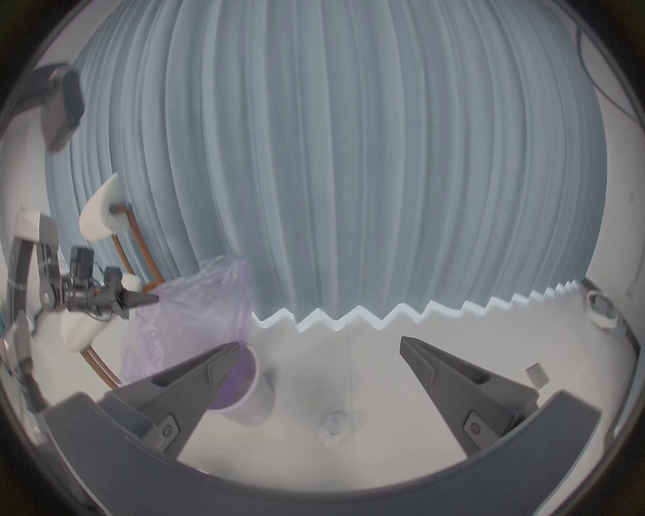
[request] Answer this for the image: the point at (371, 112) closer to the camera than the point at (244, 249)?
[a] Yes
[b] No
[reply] [a]
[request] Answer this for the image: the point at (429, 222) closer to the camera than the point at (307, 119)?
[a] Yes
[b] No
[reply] [b]
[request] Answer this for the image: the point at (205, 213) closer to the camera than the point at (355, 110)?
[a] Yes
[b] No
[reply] [b]
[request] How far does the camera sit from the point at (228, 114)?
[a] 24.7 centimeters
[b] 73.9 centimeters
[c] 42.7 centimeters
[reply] [c]
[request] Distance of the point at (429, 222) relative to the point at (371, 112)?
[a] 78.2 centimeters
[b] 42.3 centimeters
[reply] [b]
